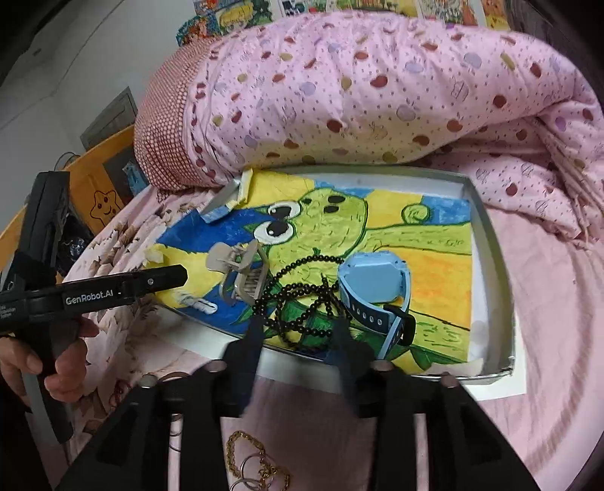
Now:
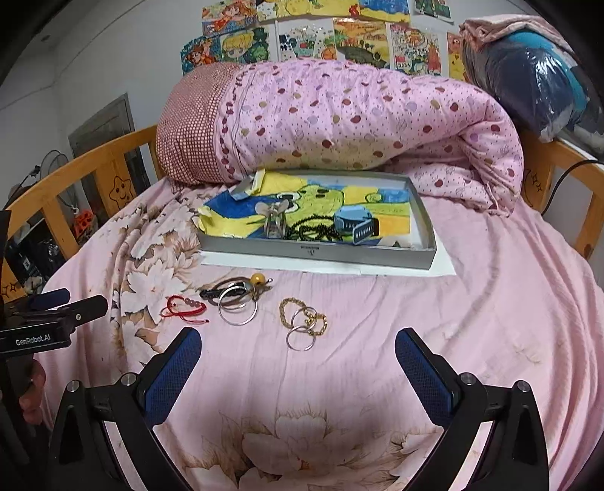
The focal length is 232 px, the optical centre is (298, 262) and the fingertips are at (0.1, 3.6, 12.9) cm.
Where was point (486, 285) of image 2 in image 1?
[558, 421]
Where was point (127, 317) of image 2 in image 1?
[79, 402]
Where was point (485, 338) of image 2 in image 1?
out of view
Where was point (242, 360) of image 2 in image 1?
out of view
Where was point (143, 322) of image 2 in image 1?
[93, 411]
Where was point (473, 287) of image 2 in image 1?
[541, 426]
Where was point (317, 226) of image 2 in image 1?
[313, 282]
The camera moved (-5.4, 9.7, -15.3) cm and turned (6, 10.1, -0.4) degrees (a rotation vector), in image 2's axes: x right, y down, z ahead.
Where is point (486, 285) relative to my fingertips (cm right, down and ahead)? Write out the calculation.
In image 1: (558, 421)
Lens distortion: too large to triangulate
Depth by eye ≈ 22.4 cm
Right of the camera ≈ 24.1 cm
Down from the camera ≈ 2.9 cm
From the fingertips = (right, down, depth) - fingertips = (24.1, 2.9, 22.4) - (0.1, 3.6, 12.9) = (24.0, -0.7, 9.5) cm
Would the fingertips close on that exact spot? no
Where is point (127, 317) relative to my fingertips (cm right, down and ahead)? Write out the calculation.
In image 1: (79, 402)
Lens distortion: too large to triangulate
Depth by eye ≈ 22.2 cm
Right of the camera ≈ -20.9 cm
Down from the camera ≈ 6.6 cm
From the fingertips = (right, down, depth) - fingertips = (-20.9, 6.6, 22.2) - (0.1, 3.6, 12.9) = (-21.0, 3.0, 9.3) cm
Would the fingertips close on that exact spot? no
